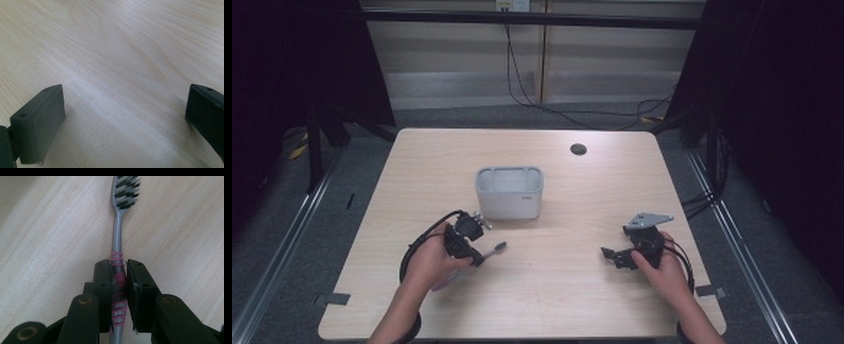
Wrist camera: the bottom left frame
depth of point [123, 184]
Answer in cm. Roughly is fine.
Approximately 11 centimeters

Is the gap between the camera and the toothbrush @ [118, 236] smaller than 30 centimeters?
Yes

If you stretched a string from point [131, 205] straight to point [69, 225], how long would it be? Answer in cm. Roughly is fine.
Approximately 5 centimeters

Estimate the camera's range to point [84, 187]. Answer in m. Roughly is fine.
Approximately 0.11 meters

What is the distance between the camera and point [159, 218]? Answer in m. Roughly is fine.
Approximately 0.12 meters

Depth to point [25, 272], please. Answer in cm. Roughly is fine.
Approximately 11 centimeters

